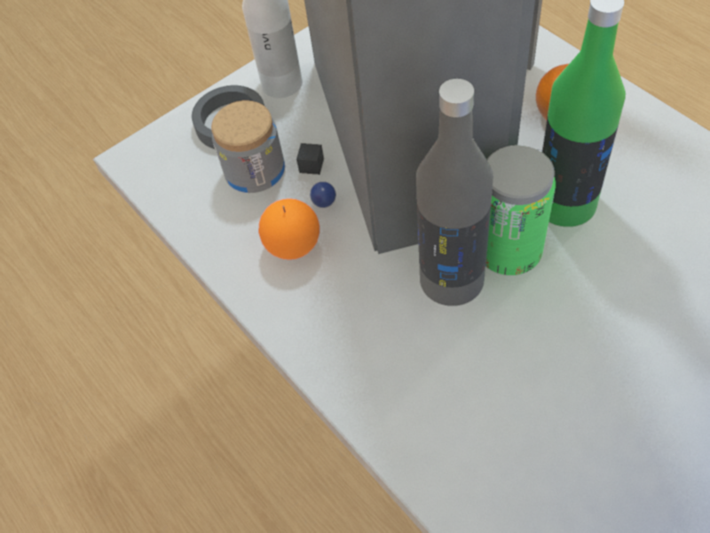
farther one between the bottle located at column 453, row 203 and the cube located at column 310, row 158	The cube
camera-to-jar located at column 248, row 147 distance	0.987 m
shallower of the point at column 558, row 198 and the point at column 576, row 529	The point at column 576, row 529
